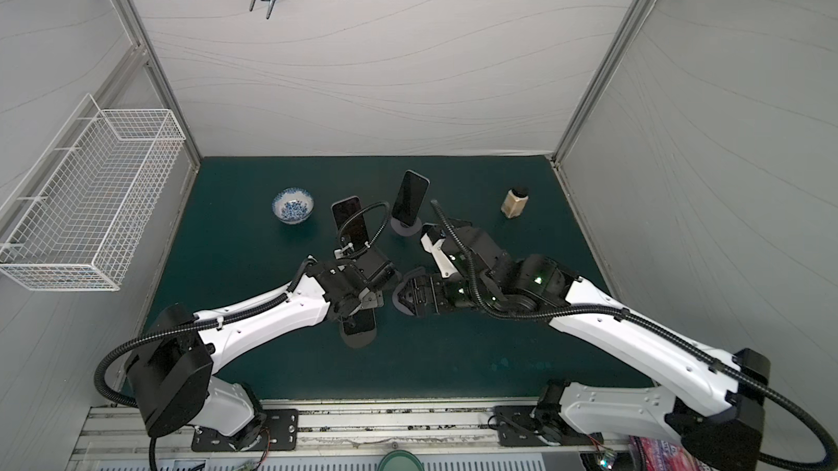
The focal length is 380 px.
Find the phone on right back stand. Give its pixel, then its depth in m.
(412, 190), 1.101 m
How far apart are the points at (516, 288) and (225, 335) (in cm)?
37.0
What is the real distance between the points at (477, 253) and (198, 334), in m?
0.366
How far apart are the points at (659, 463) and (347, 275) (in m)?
0.678
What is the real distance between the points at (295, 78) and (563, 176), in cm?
91.7
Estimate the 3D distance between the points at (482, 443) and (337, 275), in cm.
47.6
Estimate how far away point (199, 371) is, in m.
0.406
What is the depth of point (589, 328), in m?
0.462
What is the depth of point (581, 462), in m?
0.719
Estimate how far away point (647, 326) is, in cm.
44.3
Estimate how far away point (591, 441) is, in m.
0.738
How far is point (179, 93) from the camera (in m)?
1.081
